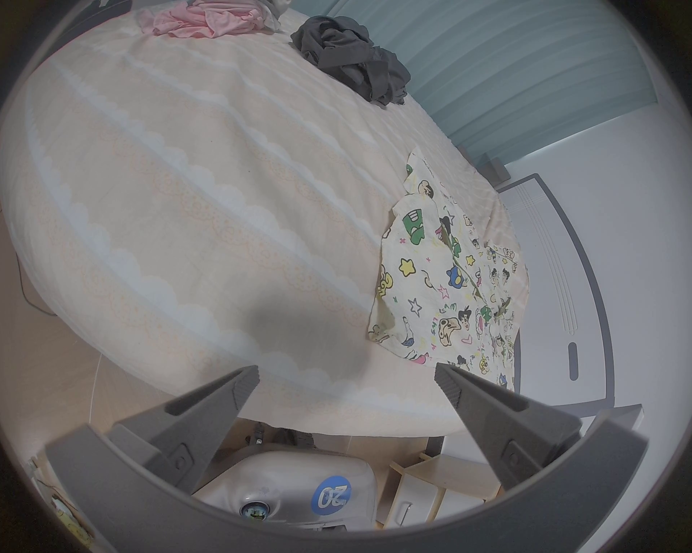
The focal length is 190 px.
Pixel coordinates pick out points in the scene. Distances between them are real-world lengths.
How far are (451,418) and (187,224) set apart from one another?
389 millimetres

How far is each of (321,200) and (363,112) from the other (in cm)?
27.0

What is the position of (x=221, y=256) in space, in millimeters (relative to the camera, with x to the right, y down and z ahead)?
(-77, -13, 103)

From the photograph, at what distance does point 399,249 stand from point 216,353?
0.661 feet

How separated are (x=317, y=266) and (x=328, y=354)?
0.067m

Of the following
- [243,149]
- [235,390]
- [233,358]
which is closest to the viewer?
[235,390]

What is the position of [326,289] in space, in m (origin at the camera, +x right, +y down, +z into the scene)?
(-0.015, 0.010, 0.145)

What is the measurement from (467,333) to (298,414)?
0.297 m

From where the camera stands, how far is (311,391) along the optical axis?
4.74 inches

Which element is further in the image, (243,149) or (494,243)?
(494,243)

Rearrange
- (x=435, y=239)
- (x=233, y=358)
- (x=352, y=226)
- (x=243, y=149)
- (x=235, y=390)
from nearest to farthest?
(x=235, y=390)
(x=233, y=358)
(x=243, y=149)
(x=352, y=226)
(x=435, y=239)

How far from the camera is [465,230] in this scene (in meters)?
0.389

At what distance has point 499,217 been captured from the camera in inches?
24.42

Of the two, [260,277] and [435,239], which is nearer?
[260,277]

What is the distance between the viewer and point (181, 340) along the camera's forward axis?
0.268 ft

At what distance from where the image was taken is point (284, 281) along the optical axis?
0.125 m

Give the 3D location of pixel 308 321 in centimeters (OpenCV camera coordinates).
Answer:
(-2.7, 3.2, 12.9)

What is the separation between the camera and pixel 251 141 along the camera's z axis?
0.134m

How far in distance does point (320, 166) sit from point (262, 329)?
167mm

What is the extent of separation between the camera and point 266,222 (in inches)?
4.94

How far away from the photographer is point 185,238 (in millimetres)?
90

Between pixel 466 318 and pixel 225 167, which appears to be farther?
pixel 466 318

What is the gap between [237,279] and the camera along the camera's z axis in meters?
0.106
